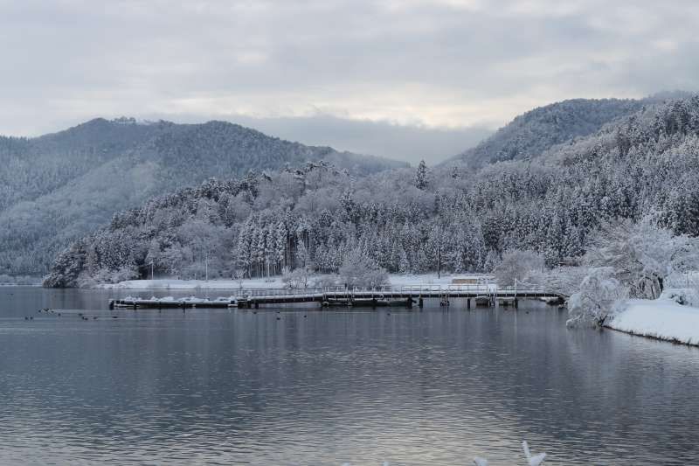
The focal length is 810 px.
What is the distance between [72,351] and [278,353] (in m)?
16.7

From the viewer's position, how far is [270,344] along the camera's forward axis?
221 feet

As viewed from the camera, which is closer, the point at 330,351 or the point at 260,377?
the point at 260,377

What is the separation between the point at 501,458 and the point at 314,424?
8.93 metres

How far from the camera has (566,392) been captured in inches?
1638

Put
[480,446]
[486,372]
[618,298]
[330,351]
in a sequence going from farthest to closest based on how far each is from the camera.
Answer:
[618,298] → [330,351] → [486,372] → [480,446]

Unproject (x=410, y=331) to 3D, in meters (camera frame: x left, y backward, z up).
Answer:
(-5.87, -78.31, -9.55)

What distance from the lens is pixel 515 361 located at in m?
54.2

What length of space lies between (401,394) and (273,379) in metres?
9.23

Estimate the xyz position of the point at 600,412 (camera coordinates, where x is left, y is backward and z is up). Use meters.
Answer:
(-11.35, -36.59, -8.10)

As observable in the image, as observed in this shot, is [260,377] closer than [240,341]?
Yes

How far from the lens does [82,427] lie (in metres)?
34.3

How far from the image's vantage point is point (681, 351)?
192 ft

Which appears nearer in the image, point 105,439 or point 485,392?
point 105,439

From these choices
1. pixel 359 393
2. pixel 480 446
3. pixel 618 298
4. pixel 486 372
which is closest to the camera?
pixel 480 446

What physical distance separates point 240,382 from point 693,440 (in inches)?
958

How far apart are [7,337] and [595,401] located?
58.2 m

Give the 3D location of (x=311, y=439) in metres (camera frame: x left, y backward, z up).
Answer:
(1.49, -31.70, -8.07)

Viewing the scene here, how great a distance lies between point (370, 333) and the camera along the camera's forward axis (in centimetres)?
7669

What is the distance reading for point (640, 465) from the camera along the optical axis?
2775cm

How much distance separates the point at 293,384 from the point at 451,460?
17874 millimetres

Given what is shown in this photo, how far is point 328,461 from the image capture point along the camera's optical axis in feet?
93.4

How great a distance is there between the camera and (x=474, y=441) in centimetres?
3105
